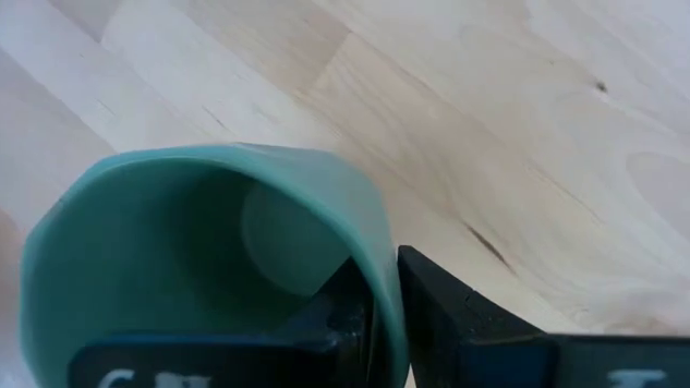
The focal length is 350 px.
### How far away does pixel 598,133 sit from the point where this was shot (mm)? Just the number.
162

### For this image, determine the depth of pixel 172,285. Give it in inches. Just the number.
5.2

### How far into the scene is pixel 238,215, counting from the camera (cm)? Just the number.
16.4

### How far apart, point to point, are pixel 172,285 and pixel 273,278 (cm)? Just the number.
5.0

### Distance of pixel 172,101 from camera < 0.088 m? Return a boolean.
False

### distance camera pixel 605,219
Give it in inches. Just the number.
6.5

